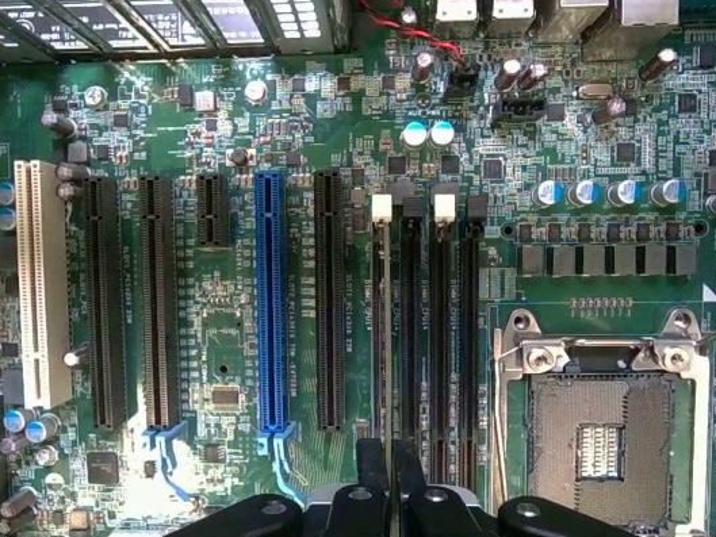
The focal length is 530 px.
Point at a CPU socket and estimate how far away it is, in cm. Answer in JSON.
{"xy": [605, 436], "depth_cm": 18.8}
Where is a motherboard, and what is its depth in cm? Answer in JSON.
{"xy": [226, 353], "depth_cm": 19.5}
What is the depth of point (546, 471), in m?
0.190
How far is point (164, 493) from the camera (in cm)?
19.9
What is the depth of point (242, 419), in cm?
19.6
